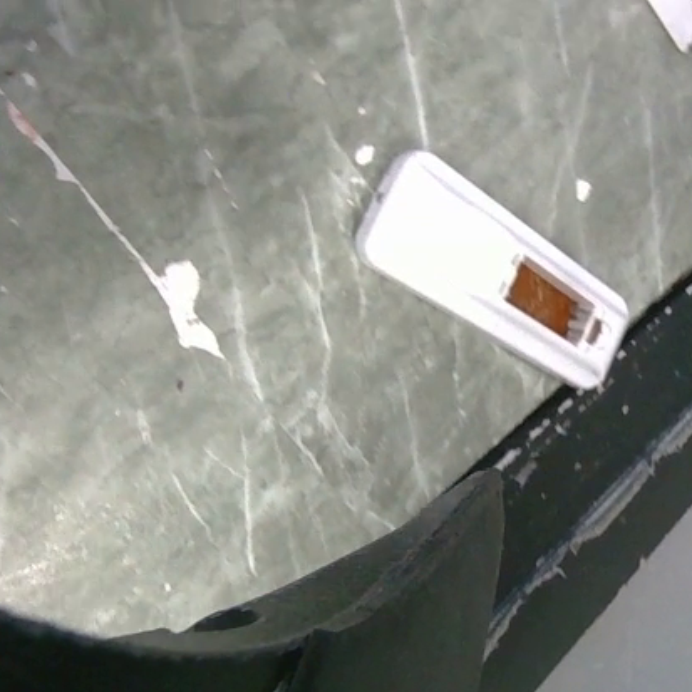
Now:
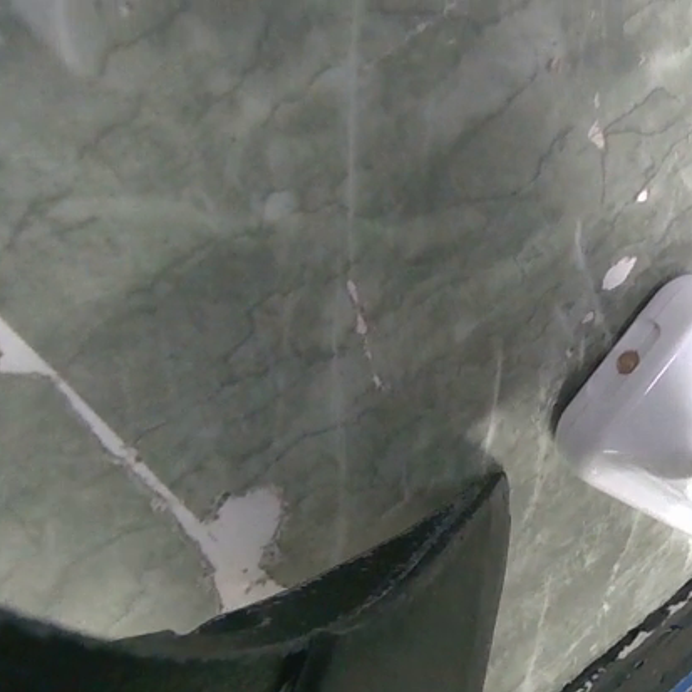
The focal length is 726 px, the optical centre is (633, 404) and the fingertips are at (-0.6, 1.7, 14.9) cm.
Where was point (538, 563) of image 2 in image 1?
[386, 356]
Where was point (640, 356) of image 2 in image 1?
[391, 196]
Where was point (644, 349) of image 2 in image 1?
[387, 191]
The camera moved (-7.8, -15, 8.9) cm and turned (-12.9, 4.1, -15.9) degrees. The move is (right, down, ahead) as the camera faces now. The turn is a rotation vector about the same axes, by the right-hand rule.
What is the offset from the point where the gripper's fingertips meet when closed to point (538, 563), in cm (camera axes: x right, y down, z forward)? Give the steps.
Match in image 1: (386, 356)
Lens distortion: small
With the camera's turn undone = (386, 356) rotated by (12.9, -4.1, 15.9) degrees = (360, 104)
Disparity in y = 104 − 563 = -459 px
Pixels from centre = 104 − 404 = -300 px
Depth = (focal length × move down − pixels from centre × move ahead) / disparity = (726 × (-15) − (-300) × 8.9) / (-459) = (-10890 − (-2670)) / (-459) = -8220 / (-459) = 17.9 cm
Right of the camera = (x − centre x) × depth / focal length = (538 − 633) × 17.9 / 726 = -2.3 cm
Down from the camera = (y − centre y) × depth / focal length = (563 − 404) × 17.9 / 726 = 3.9 cm
Offset = (right, down, depth) − fingertips = (-2.3, 3.9, 17.9) − (-0.6, 1.7, 14.9) = (-1.7, 2.2, 3.0) cm
If I closed now, would that point be between the fingertips? no
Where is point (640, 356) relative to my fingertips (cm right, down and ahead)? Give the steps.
Match in image 1: (391, 196)
Lens distortion: small
With the camera's turn undone = (391, 196) rotated by (12.9, -4.1, 15.9) degrees = (403, -80)
Disparity in y = -80 − 356 = -436 px
Pixels from centre = -80 − 404 = -484 px
Depth = (focal length × move down − pixels from centre × move ahead) / disparity = (726 × (-15) − (-484) × 8.9) / (-436) = (-10890 − (-4307.6)) / (-436) = -6582.4 / (-436) = 15.1 cm
Right of the camera = (x − centre x) × depth / focal length = (640 − 633) × 15.1 / 726 = 0.1 cm
Down from the camera = (y − centre y) × depth / focal length = (356 − 404) × 15.1 / 726 = -1.0 cm
Offset = (right, down, depth) − fingertips = (0.1, -1.0, 15.1) − (-0.6, 1.7, 14.9) = (0.7, -2.7, 0.2) cm
If I closed now, would that point be between the fingertips? no
